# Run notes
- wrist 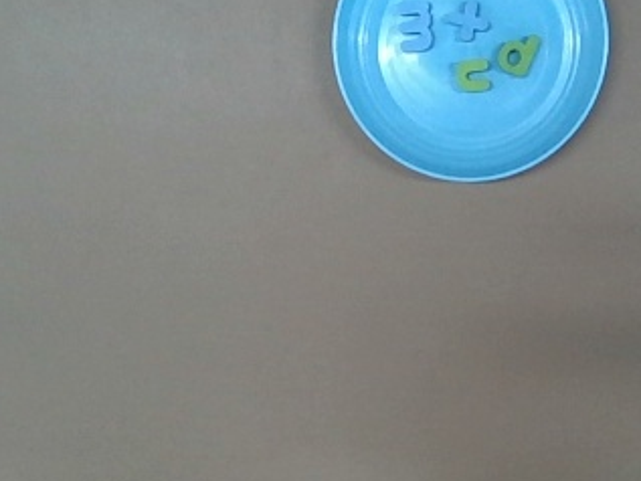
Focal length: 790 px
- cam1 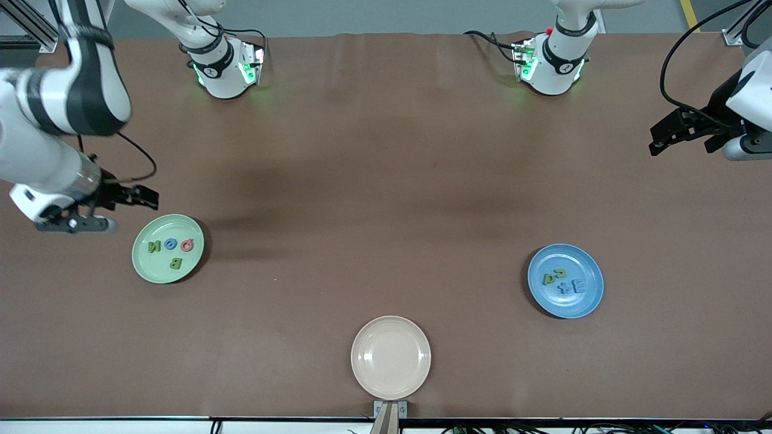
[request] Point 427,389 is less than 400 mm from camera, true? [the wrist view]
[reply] No.
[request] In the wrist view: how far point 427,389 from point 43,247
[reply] 326 mm.
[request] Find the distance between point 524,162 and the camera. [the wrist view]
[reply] 567 mm.
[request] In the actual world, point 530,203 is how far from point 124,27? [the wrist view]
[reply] 338 mm.
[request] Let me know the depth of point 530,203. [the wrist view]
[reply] 592 mm.
